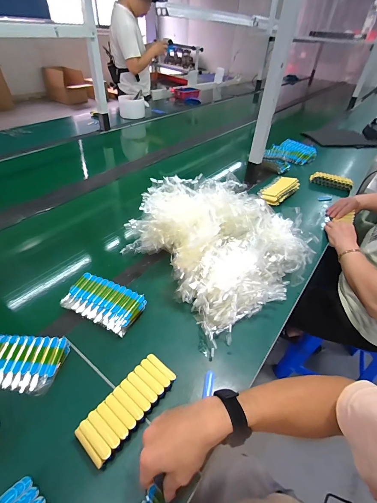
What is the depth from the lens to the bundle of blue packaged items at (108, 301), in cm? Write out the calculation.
Edges: (72, 285), (137, 319)
True span across the line of sight ≈ 15.9 cm
Apparent span = √((137 - 72)² + (319 - 285)²) = 73 px
Focal length ≈ 250 px
Distance from the camera = focal length × true span / apparent span = 250 × 15.9 / 73 = 54.5 cm
